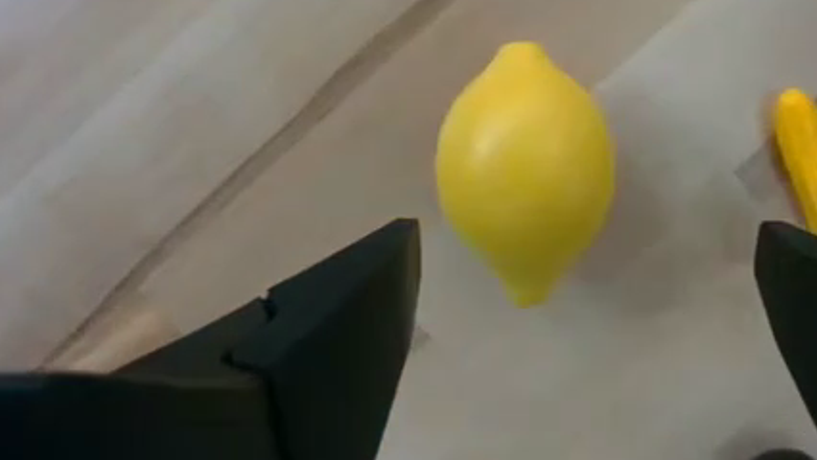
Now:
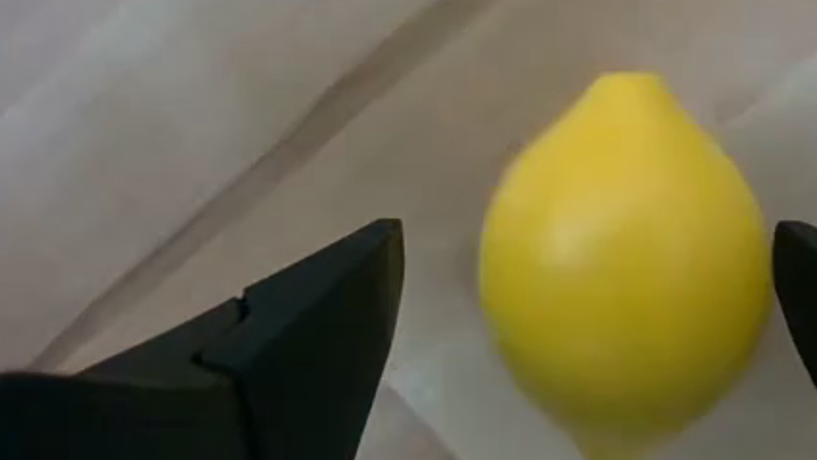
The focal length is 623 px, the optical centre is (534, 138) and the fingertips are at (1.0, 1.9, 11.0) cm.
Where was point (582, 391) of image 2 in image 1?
[503, 245]
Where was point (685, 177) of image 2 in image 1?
[560, 105]
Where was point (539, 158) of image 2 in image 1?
[474, 103]
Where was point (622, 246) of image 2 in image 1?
[523, 145]
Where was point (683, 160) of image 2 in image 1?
[556, 93]
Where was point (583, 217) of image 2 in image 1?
[500, 131]
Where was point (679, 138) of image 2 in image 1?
[554, 80]
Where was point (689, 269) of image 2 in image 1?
[563, 157]
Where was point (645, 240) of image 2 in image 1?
[536, 141]
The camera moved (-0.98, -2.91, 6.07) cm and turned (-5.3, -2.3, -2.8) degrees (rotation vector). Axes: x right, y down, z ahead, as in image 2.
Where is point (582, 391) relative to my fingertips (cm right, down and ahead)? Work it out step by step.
Same point in image 1: (503, 245)
Lens distortion: small
Without the rotation = (503, 245) rotated by (5.3, 2.3, 2.8) degrees = (525, 185)
Shift in y = 185 − 391 = -206 px
Pixels from centre = 185 − 138 = 47 px
Depth = (focal length × move down − pixels from centre × move ahead) / shift = (623 × (-2.91) − 47 × 6.07) / (-206) = (-1812.93 − 285.29) / (-206) = -2098.22 / (-206) = 10.2 cm
Right of the camera = (x − centre x) × depth / focal length = (582 − 534) × 10.2 / 623 = 0.8 cm
Down from the camera = (y − centre y) × depth / focal length = (391 − 138) × 10.2 / 623 = 4.1 cm
Offset = (right, down, depth) − fingertips = (0.8, 4.1, 10.2) − (1.0, 1.9, 11.0) = (-0.2, 2.2, -0.8) cm
Would the fingertips close on that exact spot? no
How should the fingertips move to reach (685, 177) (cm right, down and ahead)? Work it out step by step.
Same point in image 1: (560, 105)
Lens distortion: small
Without the rotation = (560, 105) rotated by (5.3, 2.3, 2.8) degrees = (588, 49)
Shift in y = 49 − 177 = -128 px
Pixels from centre = 49 − 138 = -89 px
Depth = (focal length × move down − pixels from centre × move ahead) / shift = (623 × (-2.91) − (-89) × 6.07) / (-128) = (-1812.93 − (-540.23)) / (-128) = -1272.7 / (-128) = 9.9 cm
Right of the camera = (x − centre x) × depth / focal length = (685 − 534) × 9.9 / 623 = 2.4 cm
Down from the camera = (y − centre y) × depth / focal length = (177 − 138) × 9.9 / 623 = 0.6 cm
Offset = (right, down, depth) − fingertips = (2.4, 0.6, 9.9) − (1.0, 1.9, 11.0) = (1.4, -1.3, -1.1) cm
Would the fingertips close on that exact spot? maybe
